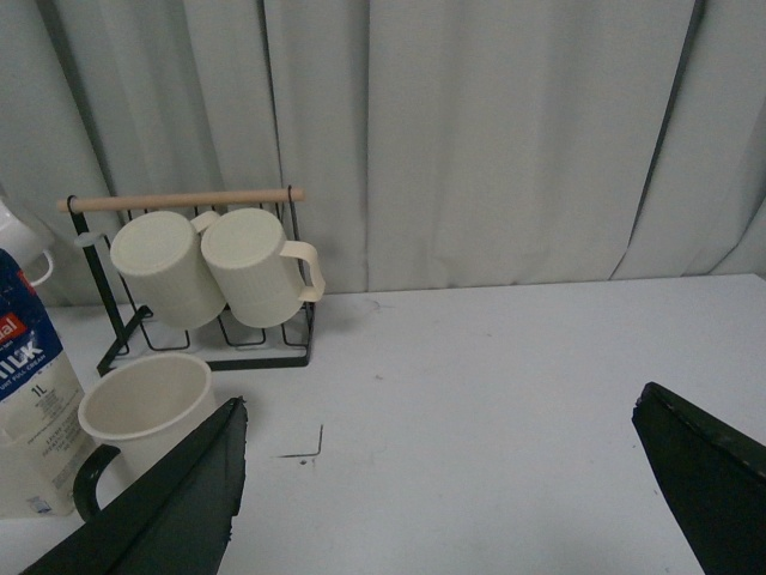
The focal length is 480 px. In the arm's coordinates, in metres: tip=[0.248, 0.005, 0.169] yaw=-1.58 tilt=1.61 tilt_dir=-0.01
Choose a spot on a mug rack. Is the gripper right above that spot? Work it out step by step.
Mug rack: at (216, 198)
Spot straight below the gripper: below the picture
Gap right in the picture ≈ -0.185 m
Gap up in the picture ≈ 0.402 m
Picture right, in the arm's axes = (cos(yaw), sin(yaw)) = (cos(-1.58), sin(-1.58)) = (-0.009, -1.000)
Picture up, in the arm's axes = (-sin(yaw), cos(yaw)) = (1.000, -0.009)
Move = gap right * picture right + gap up * picture up = -0.185 * (-0.009, -1.000) + 0.402 * (1.000, -0.009) = (0.404, 0.181) m
Goal = tip + move = (0.248, 0.005) + (0.404, 0.181) = (0.652, 0.186) m
Distance to move = sqrt(0.404^2 + 0.181^2) = 0.443 m
Lined up (within 0.02 m)? 0.443 >= 0.02, so no
